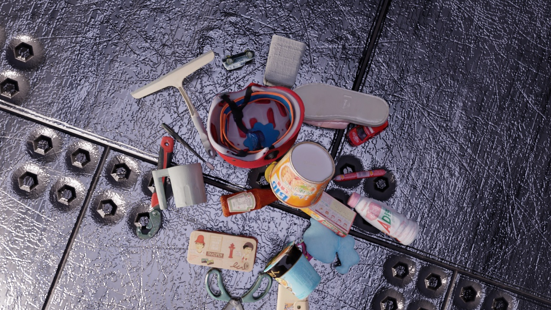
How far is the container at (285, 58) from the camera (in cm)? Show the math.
Endpoints: (286, 37), (273, 86)
Actual size ≈ 13.1 cm
Size in pixels = √((286 - 273)² + (86 - 37)²) = 51 px
Focal length ≈ 440 px
Depth = focal length · actual size / size in pixels = 440 · 13.1 / 51 = 113.0 cm
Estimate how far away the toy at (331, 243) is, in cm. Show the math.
Endpoints: (303, 234), (358, 262)
Actual size ≈ 16.4 cm
Size in pixels = √((358 - 303)² + (262 - 234)²) = 62 px
Depth = focal length · actual size / size in pixels = 440 · 16.4 / 62 = 116.4 cm
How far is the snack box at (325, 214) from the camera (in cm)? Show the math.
Endpoints: (303, 207), (346, 236)
Actual size ≈ 13.5 cm
Size in pixels = √((346 - 303)² + (236 - 207)²) = 52 px
Depth = focal length · actual size / size in pixels = 440 · 13.5 / 52 = 114.2 cm
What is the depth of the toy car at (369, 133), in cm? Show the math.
Endpoints: (348, 142), (387, 120)
Actual size ≈ 12.1 cm
Size in pixels = √((387 - 348)² + (142 - 120)²) = 45 px
Depth = focal length · actual size / size in pixels = 440 · 12.1 / 45 = 118.3 cm
